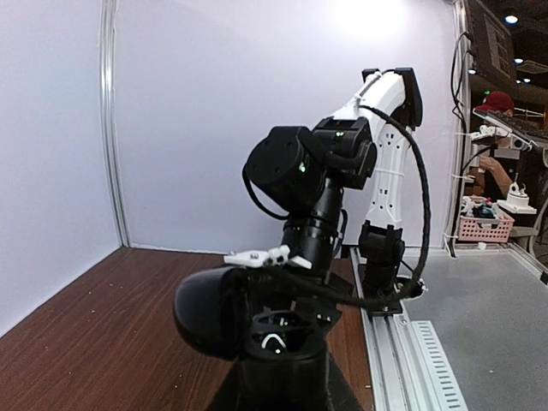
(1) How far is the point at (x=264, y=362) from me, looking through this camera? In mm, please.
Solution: 59
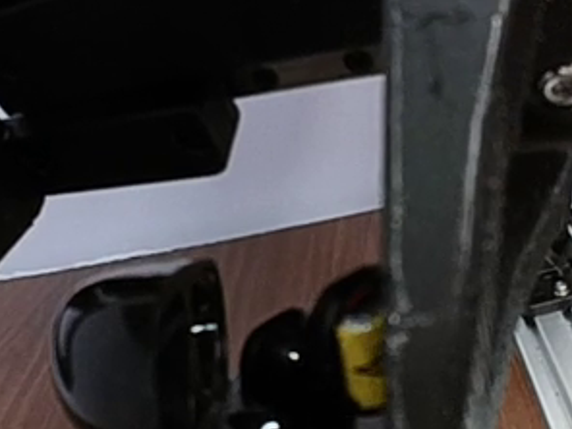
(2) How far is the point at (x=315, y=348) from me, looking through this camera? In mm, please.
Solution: 75
